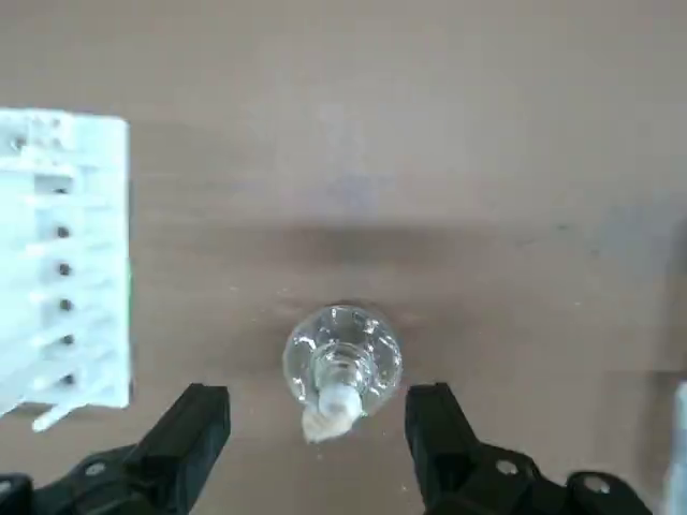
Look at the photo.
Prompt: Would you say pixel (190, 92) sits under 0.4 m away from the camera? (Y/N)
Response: Y

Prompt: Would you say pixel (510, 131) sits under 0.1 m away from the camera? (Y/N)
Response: N

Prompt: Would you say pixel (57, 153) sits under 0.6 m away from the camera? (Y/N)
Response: Y

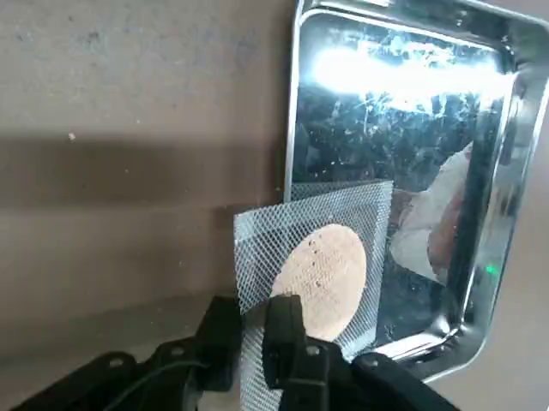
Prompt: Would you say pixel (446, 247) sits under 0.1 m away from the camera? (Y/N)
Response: N

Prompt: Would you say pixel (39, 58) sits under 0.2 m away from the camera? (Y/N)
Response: Y

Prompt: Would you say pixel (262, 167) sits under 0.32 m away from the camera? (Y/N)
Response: Y

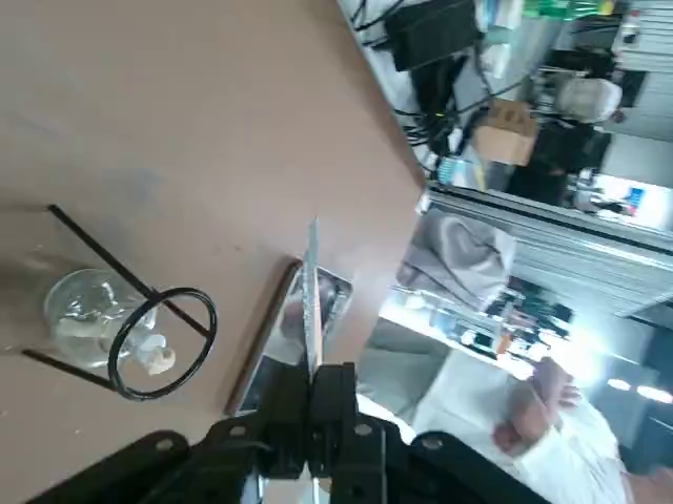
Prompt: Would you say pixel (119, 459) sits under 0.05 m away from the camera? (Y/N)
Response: N

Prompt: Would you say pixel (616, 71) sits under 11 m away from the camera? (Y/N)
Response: Y

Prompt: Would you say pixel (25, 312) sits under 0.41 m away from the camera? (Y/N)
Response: Y

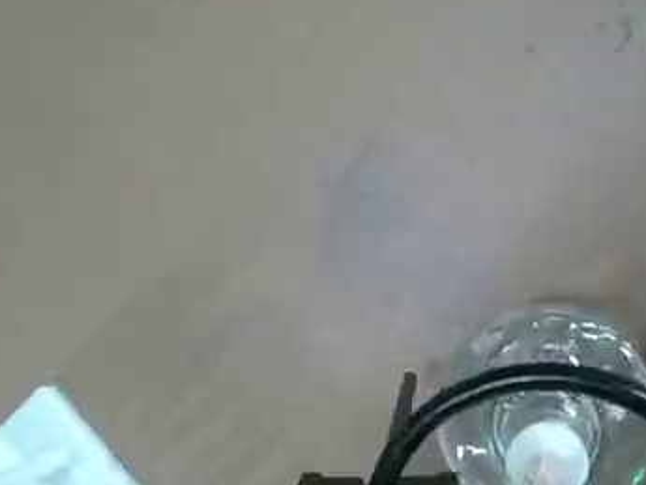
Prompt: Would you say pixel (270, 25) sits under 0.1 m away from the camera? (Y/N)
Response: N

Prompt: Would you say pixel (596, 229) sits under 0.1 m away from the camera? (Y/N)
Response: N

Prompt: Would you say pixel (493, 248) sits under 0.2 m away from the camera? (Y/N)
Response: N

